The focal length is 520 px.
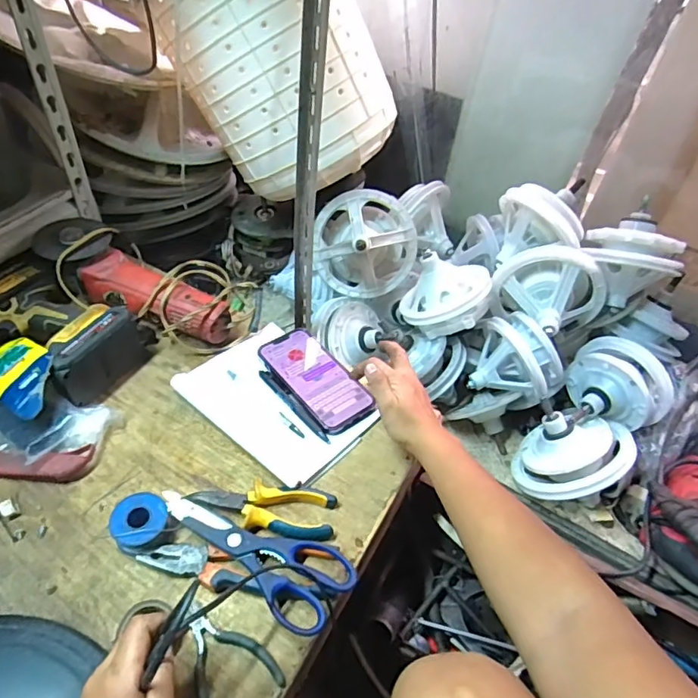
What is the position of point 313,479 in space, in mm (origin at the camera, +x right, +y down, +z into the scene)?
(-40, 146, 579)

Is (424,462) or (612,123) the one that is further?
(612,123)

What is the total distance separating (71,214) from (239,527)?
0.541 m

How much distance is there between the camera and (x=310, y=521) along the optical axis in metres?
0.556

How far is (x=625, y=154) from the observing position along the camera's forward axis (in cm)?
100.2

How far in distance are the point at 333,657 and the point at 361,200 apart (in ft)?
2.175

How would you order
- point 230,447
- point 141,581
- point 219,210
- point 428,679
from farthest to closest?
point 219,210, point 230,447, point 141,581, point 428,679

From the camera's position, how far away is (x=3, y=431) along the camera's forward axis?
0.571 metres

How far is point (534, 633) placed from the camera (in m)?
0.372

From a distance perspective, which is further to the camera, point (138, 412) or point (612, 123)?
point (612, 123)

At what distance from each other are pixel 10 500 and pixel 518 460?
0.644 meters

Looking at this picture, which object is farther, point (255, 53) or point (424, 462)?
point (255, 53)

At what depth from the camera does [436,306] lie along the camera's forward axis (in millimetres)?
777

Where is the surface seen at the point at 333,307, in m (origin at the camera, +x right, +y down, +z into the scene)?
(-0.025, -0.066, 0.822)

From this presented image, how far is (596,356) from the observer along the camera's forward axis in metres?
0.744

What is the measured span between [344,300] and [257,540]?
0.435 metres

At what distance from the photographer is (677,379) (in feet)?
2.599

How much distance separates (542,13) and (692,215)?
49.0 cm

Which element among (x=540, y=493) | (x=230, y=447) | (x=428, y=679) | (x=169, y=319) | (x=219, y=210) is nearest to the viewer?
(x=428, y=679)

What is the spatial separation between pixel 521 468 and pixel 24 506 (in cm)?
63.3

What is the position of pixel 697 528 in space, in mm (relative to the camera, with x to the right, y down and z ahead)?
(415, 213, 616)

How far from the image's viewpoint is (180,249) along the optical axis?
971 mm

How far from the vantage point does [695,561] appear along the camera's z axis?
0.632 m
